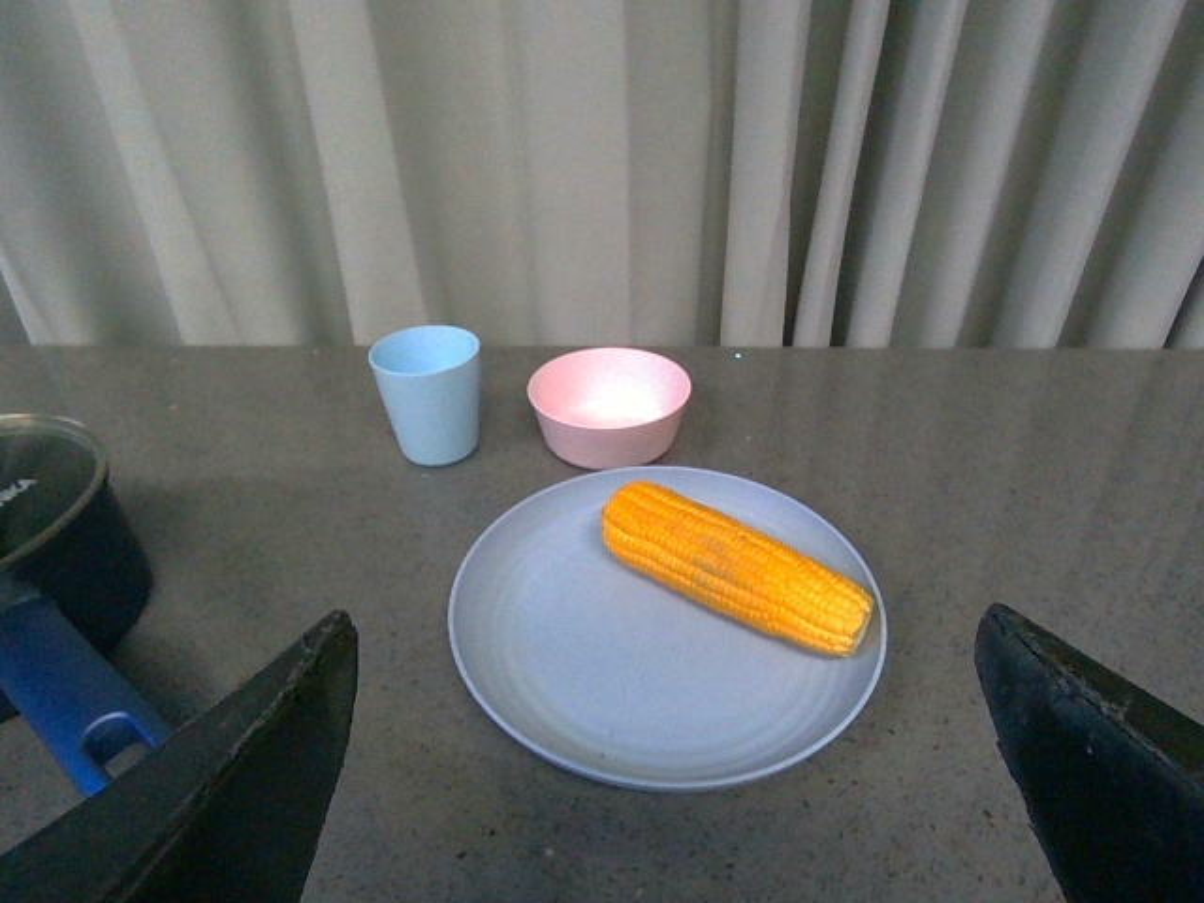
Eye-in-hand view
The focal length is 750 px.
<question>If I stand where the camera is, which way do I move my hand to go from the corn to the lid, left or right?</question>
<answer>left</answer>
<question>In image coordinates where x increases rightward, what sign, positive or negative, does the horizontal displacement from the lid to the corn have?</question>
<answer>positive</answer>
